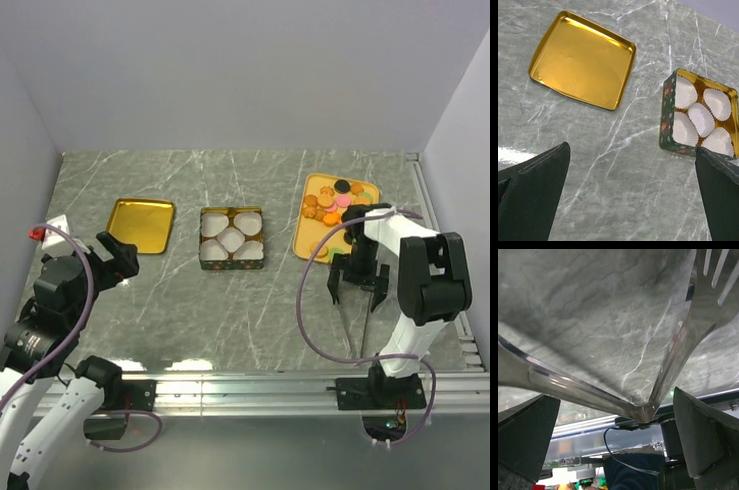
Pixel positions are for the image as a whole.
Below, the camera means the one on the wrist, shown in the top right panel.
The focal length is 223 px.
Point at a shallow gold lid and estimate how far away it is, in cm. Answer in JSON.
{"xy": [582, 60], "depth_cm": 44.5}
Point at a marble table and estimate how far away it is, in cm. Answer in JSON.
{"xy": [630, 213], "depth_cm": 38.8}
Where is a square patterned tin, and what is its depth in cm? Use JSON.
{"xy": [667, 114], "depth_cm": 44.9}
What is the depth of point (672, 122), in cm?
42.0
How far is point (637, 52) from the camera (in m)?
0.509
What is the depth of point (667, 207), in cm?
41.9
